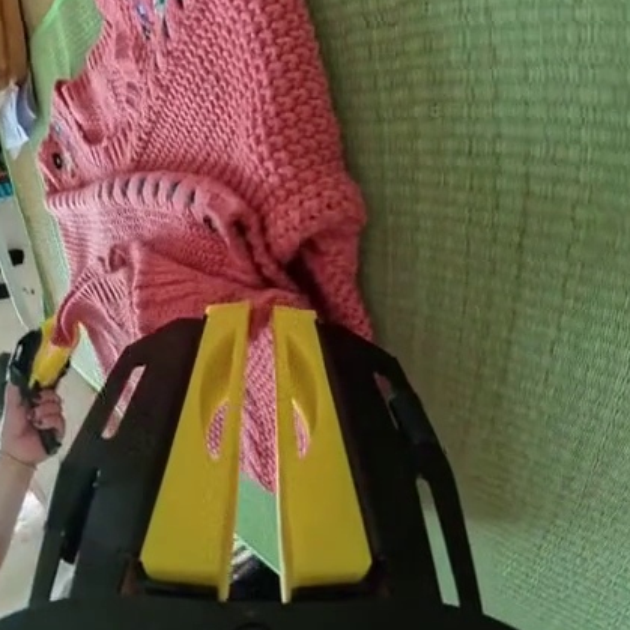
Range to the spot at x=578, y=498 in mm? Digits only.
182

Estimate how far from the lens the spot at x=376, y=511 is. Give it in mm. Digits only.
70

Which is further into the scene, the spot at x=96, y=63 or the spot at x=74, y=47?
spot at x=74, y=47

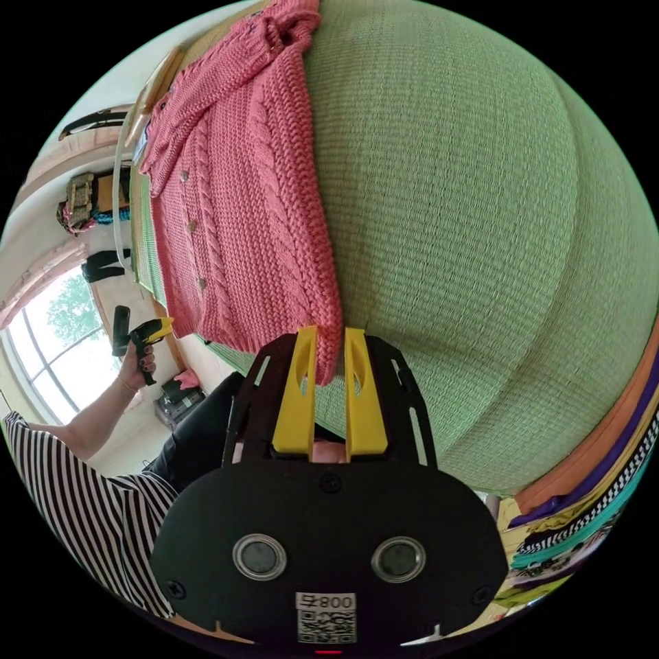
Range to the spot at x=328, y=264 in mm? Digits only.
120

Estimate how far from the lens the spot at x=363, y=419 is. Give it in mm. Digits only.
70

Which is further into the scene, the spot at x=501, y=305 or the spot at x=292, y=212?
spot at x=292, y=212

